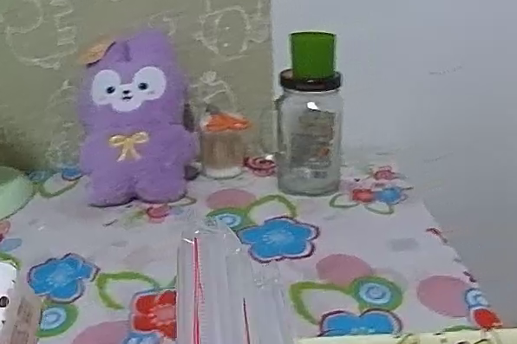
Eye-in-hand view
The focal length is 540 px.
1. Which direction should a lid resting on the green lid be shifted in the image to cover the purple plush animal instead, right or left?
Left
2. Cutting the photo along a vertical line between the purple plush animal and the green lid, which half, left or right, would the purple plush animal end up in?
Left
